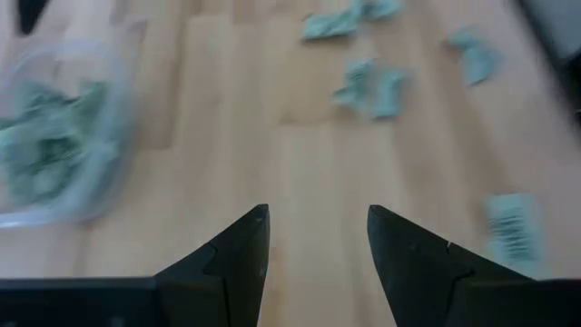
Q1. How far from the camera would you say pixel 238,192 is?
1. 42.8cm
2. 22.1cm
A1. 2. 22.1cm

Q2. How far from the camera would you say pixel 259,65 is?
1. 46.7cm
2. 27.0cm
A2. 2. 27.0cm

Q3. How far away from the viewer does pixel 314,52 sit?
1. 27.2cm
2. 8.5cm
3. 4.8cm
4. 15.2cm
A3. 1. 27.2cm

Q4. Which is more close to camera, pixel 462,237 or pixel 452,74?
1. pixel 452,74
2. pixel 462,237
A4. 2. pixel 462,237

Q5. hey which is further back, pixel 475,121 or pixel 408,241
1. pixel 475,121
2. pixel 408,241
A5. 1. pixel 475,121

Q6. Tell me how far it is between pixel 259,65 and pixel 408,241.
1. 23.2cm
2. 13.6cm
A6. 1. 23.2cm

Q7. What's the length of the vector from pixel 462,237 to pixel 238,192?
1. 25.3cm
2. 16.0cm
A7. 2. 16.0cm

